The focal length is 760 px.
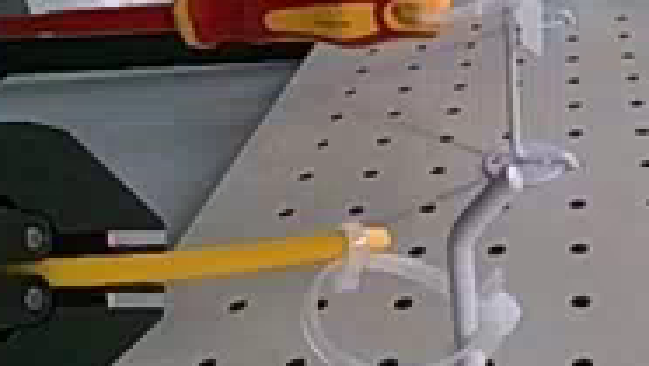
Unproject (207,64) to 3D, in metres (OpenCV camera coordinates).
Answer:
(-0.077, -0.080, 0.560)

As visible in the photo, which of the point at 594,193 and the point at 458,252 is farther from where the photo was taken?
the point at 594,193

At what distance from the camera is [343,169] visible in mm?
334

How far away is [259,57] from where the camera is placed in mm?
546

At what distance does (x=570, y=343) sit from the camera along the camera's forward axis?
21.4cm

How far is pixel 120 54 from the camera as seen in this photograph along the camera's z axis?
0.575m

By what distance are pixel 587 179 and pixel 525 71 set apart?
0.375 feet

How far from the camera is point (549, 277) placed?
242 millimetres

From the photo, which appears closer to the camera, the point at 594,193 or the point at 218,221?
the point at 594,193

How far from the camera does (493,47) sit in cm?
42.5

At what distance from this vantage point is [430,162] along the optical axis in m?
0.325

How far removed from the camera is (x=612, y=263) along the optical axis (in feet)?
0.792

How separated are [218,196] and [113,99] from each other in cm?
23.3

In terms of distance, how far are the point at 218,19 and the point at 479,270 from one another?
133 millimetres

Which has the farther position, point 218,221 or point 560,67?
point 560,67

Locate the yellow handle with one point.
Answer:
(113,263)

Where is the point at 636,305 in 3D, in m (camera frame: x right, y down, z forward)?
(0.097, 0.038, 0.221)

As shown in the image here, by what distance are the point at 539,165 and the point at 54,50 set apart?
411mm
